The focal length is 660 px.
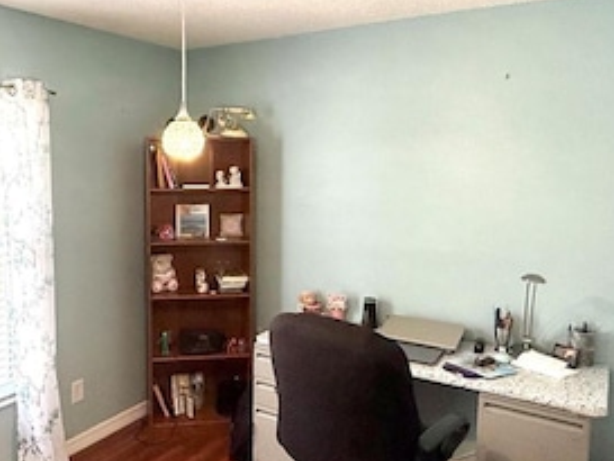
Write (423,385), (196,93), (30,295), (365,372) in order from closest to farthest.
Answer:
(365,372) < (30,295) < (423,385) < (196,93)

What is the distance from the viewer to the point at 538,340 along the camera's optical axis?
10.4 ft

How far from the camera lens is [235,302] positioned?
3.90 m

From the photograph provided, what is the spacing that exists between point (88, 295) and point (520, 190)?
2193 millimetres

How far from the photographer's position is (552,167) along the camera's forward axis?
3.14 meters

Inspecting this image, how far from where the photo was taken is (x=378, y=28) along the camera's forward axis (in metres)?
3.51

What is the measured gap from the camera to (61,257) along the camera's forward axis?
10.5 feet

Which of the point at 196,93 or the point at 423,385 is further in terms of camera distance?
the point at 196,93

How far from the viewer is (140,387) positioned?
383 centimetres

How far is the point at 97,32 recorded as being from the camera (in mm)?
3418

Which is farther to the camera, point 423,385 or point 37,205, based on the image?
point 423,385

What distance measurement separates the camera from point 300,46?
12.2 feet

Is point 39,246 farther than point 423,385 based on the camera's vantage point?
No

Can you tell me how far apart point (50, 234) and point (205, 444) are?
58.3 inches

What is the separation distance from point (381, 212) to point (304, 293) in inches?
24.1

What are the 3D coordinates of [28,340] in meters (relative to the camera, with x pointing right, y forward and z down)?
(-1.28, 2.81, 0.50)

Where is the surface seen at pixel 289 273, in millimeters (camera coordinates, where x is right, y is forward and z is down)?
(-120, 3794, 256)

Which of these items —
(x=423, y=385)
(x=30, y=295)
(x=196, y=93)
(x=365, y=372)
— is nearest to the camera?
(x=365, y=372)

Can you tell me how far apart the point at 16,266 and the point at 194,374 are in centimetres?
142

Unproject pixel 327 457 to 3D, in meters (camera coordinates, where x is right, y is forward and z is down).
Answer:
(0.06, 2.27, 0.80)

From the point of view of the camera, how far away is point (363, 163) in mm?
3561

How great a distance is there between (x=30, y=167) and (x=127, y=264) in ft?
3.30

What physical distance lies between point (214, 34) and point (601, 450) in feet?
9.19
